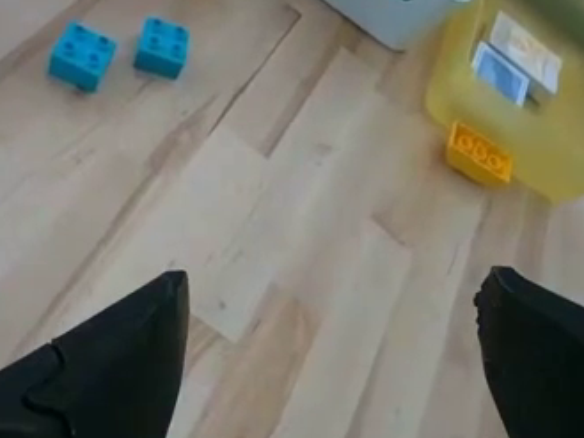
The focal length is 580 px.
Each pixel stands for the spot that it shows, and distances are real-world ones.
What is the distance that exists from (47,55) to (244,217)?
166mm

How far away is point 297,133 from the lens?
17.21 inches

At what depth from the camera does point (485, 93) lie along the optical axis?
1.559 feet

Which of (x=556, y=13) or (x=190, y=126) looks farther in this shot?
(x=556, y=13)

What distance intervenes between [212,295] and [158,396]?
266mm

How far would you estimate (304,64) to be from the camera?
471 millimetres

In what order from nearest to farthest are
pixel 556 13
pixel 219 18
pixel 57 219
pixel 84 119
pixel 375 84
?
pixel 57 219 < pixel 84 119 < pixel 219 18 < pixel 375 84 < pixel 556 13

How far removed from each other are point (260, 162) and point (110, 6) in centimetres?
15.6

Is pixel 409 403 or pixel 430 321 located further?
pixel 430 321

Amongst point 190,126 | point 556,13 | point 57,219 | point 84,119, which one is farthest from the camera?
point 556,13

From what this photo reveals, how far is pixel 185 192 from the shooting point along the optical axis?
0.373 meters

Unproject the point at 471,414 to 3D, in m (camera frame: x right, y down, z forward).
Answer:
(0.124, 0.135, 0.407)

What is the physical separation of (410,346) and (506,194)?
19.6cm

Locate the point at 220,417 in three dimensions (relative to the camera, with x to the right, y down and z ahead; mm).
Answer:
(-40, 111, 326)

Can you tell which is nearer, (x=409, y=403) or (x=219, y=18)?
(x=409, y=403)

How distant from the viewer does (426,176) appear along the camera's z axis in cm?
48.5

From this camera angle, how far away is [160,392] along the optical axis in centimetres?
8.9

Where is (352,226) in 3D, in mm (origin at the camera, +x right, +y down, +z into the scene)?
(44, 5, 426)

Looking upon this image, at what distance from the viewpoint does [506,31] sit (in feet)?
1.981

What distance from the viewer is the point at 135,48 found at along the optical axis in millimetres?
400

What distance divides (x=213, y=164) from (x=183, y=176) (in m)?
0.025

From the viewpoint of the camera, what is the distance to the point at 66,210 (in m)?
0.331

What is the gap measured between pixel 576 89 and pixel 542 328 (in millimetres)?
617
